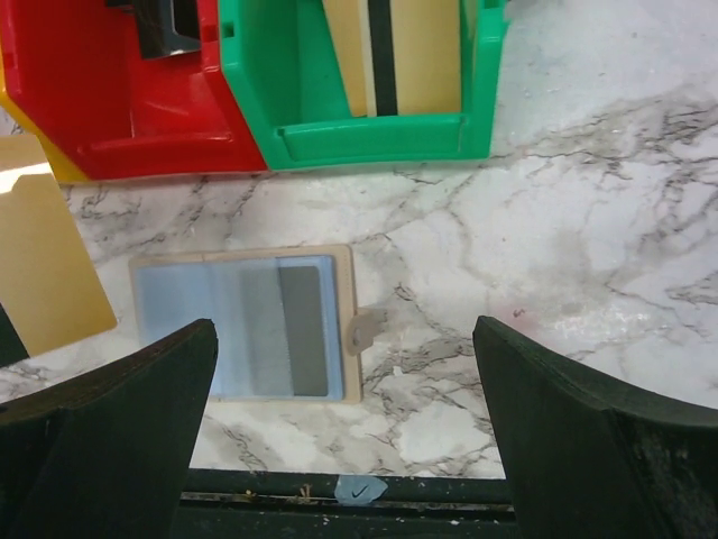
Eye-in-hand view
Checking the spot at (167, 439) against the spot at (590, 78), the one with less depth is the spot at (167, 439).
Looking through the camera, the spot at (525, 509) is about 4.1 inches away.
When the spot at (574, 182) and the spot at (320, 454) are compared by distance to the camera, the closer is the spot at (574, 182).
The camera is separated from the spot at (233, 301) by 11.5 inches.
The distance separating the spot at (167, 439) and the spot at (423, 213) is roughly 7.6 inches.
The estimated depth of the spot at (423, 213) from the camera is 10.5 inches.
